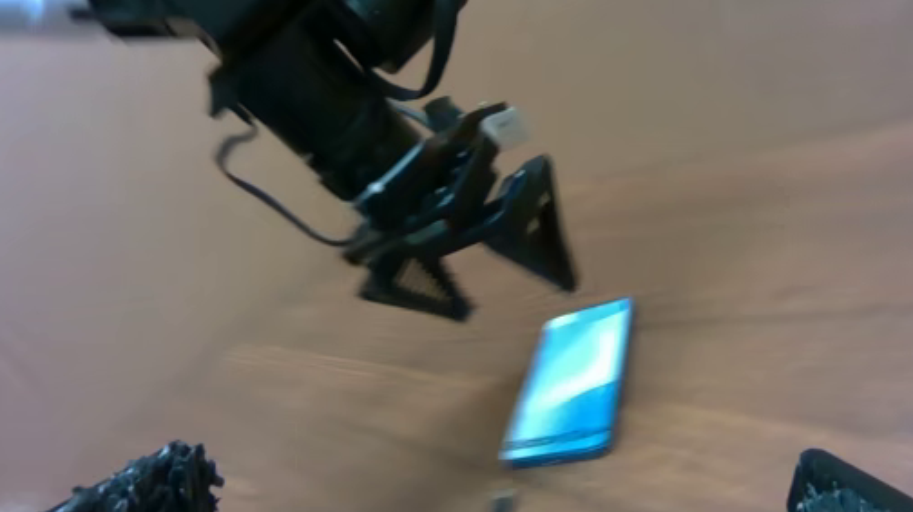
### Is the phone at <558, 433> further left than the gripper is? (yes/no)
no

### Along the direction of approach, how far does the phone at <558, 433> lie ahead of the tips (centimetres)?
22.8 centimetres

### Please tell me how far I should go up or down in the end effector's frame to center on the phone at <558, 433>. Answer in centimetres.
down: 18.8 centimetres

